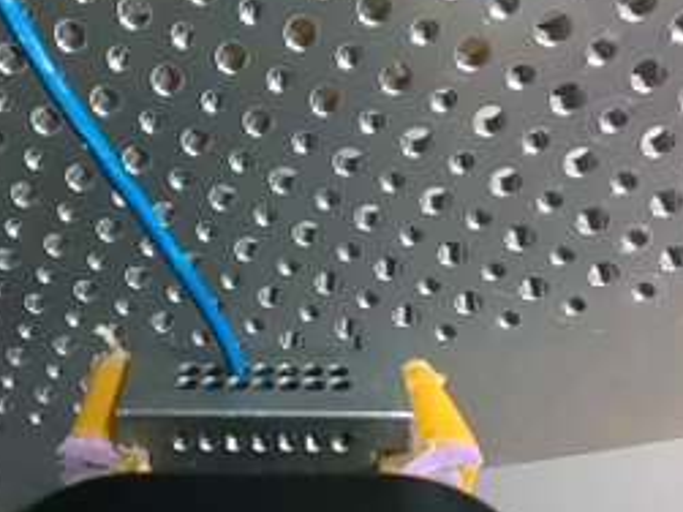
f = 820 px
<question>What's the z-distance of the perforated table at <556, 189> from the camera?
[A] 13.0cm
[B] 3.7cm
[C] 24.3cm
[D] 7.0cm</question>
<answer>[C] 24.3cm</answer>
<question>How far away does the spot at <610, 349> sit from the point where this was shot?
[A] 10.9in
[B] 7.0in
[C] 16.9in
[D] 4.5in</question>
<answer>[A] 10.9in</answer>
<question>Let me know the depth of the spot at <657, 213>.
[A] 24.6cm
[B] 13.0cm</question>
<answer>[A] 24.6cm</answer>
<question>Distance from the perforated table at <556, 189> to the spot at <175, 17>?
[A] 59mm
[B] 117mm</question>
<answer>[B] 117mm</answer>
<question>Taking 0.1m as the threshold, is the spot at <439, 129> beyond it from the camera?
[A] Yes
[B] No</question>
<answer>[A] Yes</answer>
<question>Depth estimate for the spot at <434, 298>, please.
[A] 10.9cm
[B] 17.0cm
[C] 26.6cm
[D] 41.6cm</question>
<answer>[C] 26.6cm</answer>
